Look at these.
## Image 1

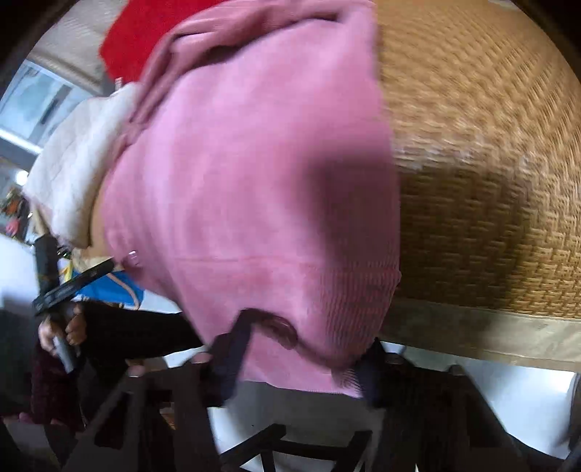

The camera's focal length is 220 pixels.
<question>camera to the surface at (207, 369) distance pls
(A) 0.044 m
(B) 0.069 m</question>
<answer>(B)</answer>
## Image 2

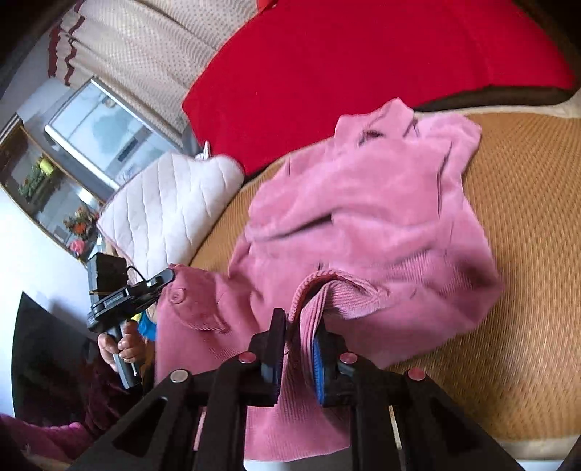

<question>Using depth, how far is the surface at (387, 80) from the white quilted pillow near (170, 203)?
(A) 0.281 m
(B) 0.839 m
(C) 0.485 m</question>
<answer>(B)</answer>
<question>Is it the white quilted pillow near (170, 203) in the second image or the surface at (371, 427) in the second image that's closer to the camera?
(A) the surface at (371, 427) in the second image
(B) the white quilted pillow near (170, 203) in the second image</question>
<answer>(A)</answer>
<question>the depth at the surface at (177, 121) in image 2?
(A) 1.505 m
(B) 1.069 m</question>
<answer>(B)</answer>
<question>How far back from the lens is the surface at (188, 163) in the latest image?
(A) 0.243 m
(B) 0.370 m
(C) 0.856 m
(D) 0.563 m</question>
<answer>(C)</answer>
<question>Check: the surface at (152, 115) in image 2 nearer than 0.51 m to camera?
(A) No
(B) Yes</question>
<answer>(A)</answer>
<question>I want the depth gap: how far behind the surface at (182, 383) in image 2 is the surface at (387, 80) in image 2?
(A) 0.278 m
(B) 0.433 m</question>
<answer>(A)</answer>
